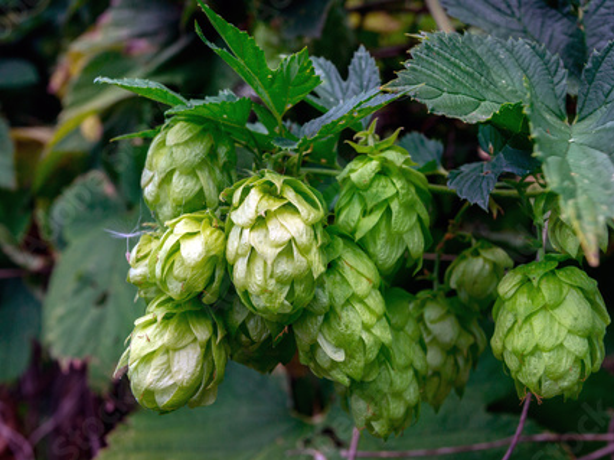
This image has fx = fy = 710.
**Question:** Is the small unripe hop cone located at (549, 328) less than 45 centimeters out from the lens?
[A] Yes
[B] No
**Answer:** [A]

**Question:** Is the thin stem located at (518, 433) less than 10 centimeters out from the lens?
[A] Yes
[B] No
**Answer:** [B]

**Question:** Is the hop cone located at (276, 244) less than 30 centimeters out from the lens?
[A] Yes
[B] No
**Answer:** [A]

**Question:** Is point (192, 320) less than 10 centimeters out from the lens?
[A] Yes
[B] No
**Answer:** [B]

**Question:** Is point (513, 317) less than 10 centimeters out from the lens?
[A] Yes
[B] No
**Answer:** [B]

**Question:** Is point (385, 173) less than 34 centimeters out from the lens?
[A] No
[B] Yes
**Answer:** [B]

